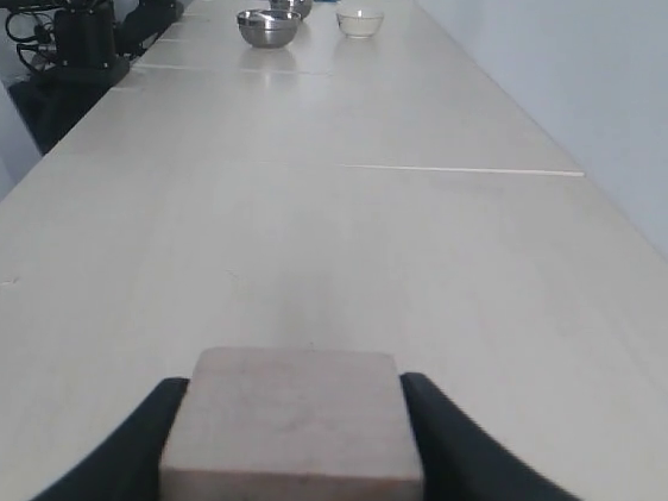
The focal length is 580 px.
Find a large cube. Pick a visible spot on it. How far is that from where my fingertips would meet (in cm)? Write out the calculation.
Where the fingertips would meet: at (293, 423), depth ≈ 12.0 cm
Large cube: at (291, 468), depth ≈ 8.3 cm
Forward = object depth - fingertip depth = 8.3 - 12.0 = -3.7 cm
Right of the fingertips ≈ -0.1 cm
Down from the fingertips ≈ -0.4 cm
Straight-line distance = √(forward² + right² + down²) = √((-3.7)² + (-0.1)² + (-0.4)²) = 3.7 cm
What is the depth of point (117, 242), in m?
0.598
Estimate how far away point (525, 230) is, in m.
0.640
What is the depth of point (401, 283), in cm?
54.9
